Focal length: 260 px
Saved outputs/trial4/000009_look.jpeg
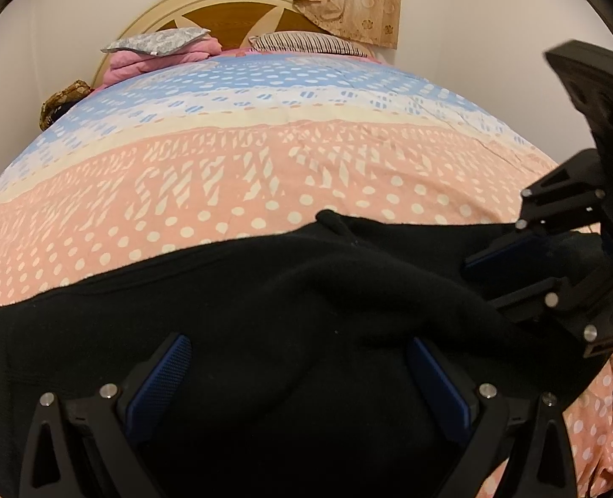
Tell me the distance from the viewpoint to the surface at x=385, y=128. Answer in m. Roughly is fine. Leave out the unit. 0.29
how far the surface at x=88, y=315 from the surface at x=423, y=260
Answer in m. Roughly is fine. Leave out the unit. 0.17
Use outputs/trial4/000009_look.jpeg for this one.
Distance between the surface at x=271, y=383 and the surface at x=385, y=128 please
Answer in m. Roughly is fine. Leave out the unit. 0.31
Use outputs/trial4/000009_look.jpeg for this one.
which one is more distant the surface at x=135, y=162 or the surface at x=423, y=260 surface at x=135, y=162
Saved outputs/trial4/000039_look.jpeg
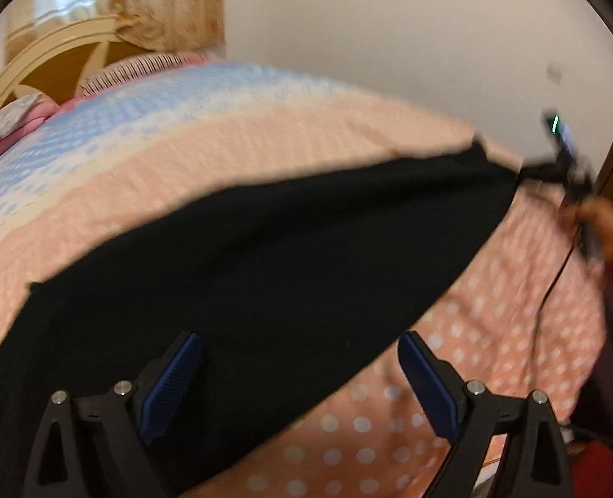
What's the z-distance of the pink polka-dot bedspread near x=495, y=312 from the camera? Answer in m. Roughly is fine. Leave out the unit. 0.16
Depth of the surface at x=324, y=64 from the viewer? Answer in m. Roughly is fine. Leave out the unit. 1.35
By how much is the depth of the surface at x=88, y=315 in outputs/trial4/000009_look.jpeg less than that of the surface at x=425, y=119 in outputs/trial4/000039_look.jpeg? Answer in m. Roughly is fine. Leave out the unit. 0.37
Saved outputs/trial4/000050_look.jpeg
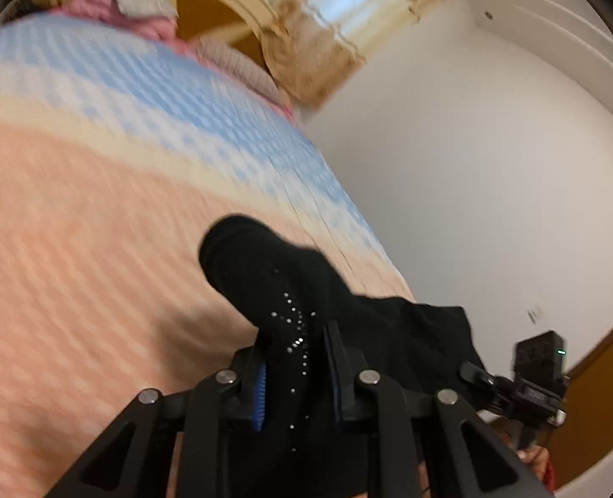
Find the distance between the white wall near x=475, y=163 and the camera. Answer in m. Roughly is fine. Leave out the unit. 1.30
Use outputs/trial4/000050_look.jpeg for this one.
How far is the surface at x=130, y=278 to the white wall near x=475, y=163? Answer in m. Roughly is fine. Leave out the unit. 1.74
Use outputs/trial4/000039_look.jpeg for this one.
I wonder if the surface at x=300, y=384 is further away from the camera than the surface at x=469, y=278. No.
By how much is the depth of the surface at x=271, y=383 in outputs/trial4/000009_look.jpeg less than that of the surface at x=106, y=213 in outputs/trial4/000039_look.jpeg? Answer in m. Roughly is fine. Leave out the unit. 0.12
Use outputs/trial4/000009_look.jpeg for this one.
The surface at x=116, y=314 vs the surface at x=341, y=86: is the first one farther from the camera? No.
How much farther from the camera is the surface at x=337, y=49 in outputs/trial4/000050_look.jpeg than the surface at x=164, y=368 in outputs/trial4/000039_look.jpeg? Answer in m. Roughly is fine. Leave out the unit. 1.33
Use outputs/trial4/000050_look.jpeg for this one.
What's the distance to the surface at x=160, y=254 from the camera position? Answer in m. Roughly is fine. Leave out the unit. 0.22
